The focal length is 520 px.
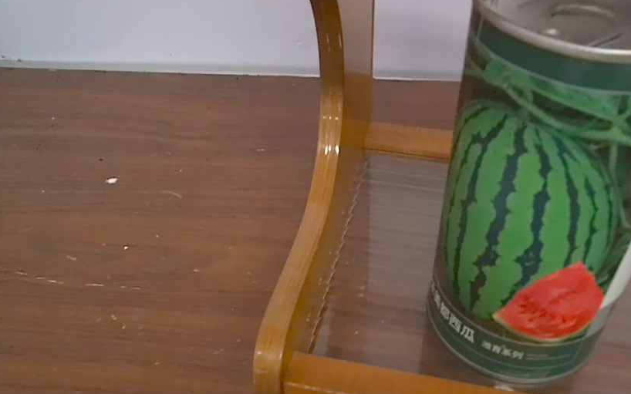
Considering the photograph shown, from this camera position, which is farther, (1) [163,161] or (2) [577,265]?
(1) [163,161]

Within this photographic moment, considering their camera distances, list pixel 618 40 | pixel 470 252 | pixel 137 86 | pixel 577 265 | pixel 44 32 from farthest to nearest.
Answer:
pixel 44 32
pixel 137 86
pixel 470 252
pixel 577 265
pixel 618 40

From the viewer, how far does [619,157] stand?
0.134 metres

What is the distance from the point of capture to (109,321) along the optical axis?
0.851 ft

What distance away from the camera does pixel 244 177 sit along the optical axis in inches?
13.48

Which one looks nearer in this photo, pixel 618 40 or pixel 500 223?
pixel 618 40

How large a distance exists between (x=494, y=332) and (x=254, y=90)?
0.962 feet

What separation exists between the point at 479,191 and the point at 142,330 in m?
0.174

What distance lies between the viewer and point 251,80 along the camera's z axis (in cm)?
43.7

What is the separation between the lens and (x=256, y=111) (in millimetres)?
402

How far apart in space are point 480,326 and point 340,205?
99 millimetres

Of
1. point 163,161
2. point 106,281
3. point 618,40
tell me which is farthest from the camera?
point 163,161

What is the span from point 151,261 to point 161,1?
0.822ft

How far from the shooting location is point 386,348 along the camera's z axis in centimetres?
22.2

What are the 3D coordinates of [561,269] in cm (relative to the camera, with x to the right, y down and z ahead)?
(7.8, 2.2, 15.7)

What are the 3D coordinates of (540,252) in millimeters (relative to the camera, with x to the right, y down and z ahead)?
(70, 17, 156)

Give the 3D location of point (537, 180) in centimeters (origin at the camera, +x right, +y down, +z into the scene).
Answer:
(6.4, -0.4, 14.6)

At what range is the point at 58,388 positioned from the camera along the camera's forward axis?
0.757 ft

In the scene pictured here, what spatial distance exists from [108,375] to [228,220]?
108 millimetres

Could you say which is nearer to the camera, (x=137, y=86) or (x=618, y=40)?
(x=618, y=40)

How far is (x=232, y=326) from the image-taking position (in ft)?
0.820

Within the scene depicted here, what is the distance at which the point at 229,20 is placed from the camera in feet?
1.513

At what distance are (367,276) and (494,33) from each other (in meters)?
0.141
